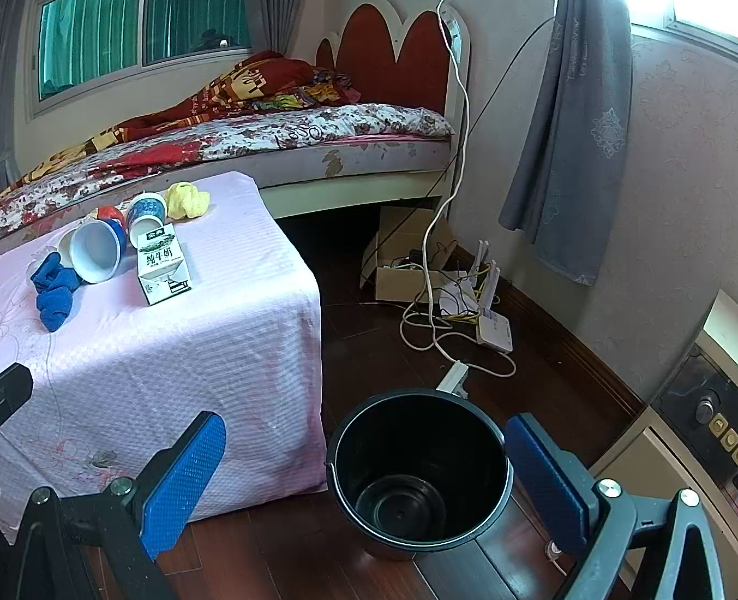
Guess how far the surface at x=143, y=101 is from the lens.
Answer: 1479 millimeters.
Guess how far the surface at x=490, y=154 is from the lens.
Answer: 970 millimeters.
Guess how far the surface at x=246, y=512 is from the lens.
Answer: 506 millimeters.
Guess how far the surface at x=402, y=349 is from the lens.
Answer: 894 millimeters.
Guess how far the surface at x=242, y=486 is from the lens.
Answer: 459 millimeters.
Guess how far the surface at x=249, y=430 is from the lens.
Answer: 403 millimeters.
